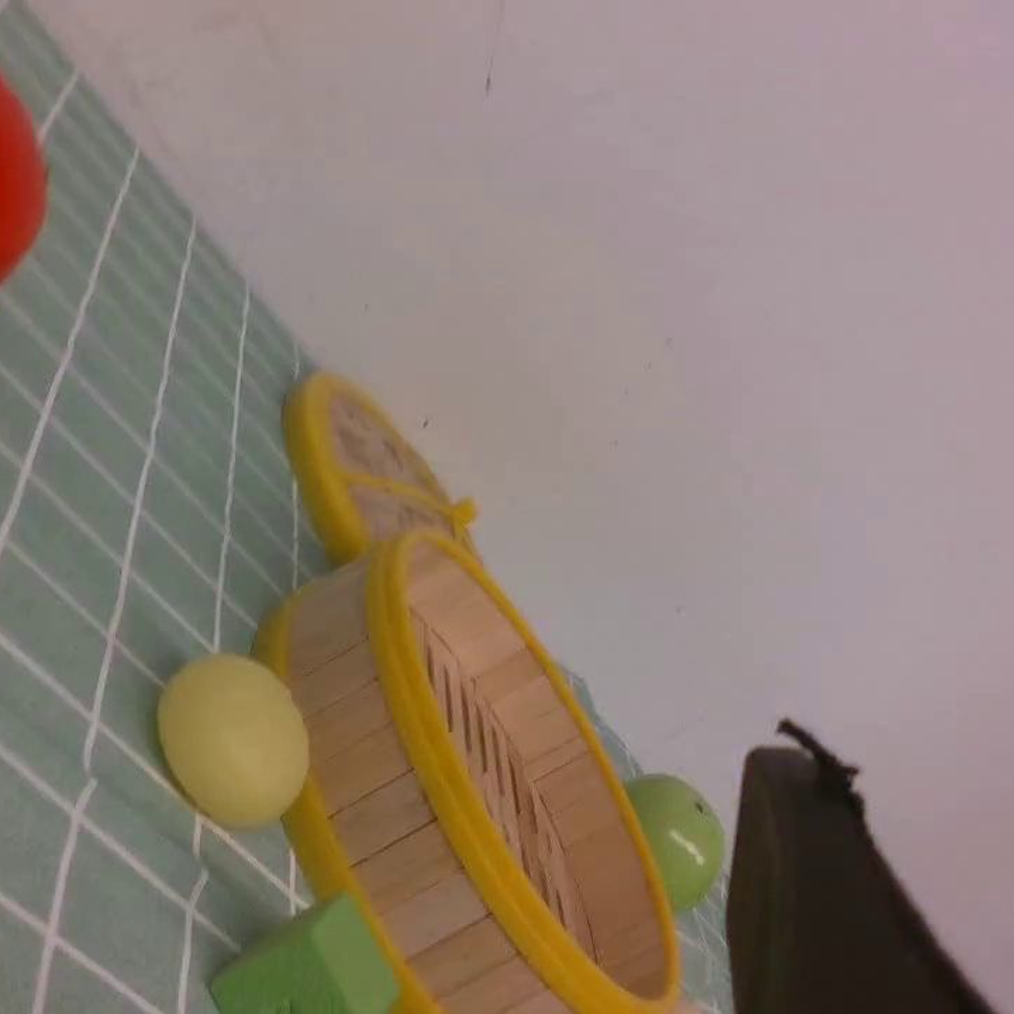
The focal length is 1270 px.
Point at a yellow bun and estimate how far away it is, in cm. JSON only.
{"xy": [234, 737], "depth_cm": 38.4}
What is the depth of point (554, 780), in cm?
62.2
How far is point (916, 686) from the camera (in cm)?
97.1
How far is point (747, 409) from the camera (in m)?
0.838
